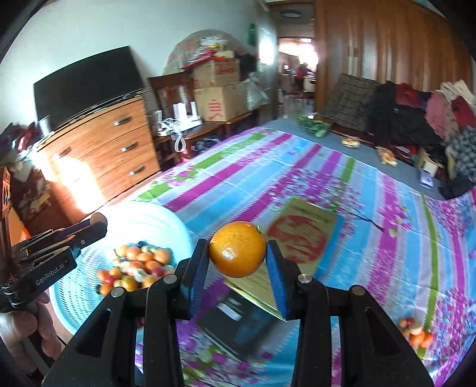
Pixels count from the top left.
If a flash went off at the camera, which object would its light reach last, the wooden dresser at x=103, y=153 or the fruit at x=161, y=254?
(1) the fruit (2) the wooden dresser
(2)
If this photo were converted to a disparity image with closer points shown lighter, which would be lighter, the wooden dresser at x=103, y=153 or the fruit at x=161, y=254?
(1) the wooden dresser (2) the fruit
(2)
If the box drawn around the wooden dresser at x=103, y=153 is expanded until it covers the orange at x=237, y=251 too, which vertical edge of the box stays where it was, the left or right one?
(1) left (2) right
(1)
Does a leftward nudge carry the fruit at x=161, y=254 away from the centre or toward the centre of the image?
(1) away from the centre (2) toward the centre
(1)
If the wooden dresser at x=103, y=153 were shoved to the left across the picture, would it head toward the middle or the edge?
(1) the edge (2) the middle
(1)
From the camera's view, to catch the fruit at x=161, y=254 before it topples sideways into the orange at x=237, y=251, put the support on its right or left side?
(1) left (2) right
(2)
